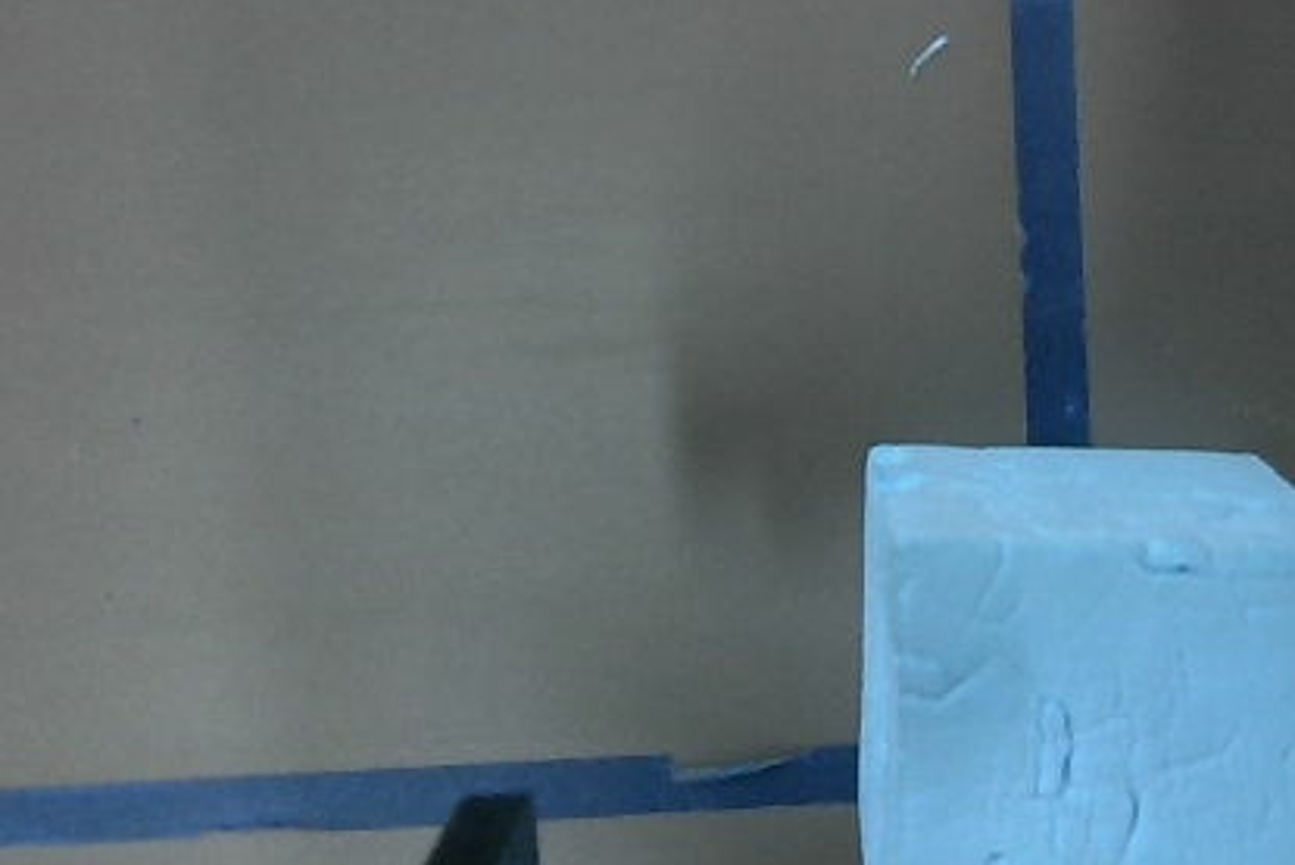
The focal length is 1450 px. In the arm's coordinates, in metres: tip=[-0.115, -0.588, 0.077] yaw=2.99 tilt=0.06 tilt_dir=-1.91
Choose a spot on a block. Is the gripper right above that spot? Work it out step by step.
Block: pixel (1115, 638)
Where the gripper would land: (961, 776)
Error right in the image ≈ 0.019 m
Error up in the image ≈ 0.016 m
Image right, in the arm's axes = (cos(yaw), sin(yaw)) = (cos(2.99), sin(2.99)) = (-0.989, 0.151)
Image up, in the arm's axes = (-sin(yaw), cos(yaw)) = (-0.151, -0.989)
Move = error right × image right + error up × image up = 0.019 × (-0.989, 0.151) + 0.016 × (-0.151, -0.989) = (-0.021, -0.013) m
Target = tip + move = (-0.115, -0.588) + (-0.021, -0.013) = (-0.136, -0.601) m
Length of the move = √((-0.021)² + (-0.013)²) = 0.025 m
Lined up (within 0.02 m)? 0.025 ≥ 0.02, so no
